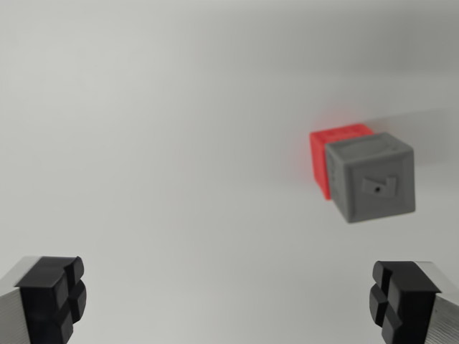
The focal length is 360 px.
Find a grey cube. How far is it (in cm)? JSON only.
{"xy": [370, 168], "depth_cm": 28.6}
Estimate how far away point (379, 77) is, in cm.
36.2
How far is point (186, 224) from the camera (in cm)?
41.9
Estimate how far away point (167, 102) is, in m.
0.369
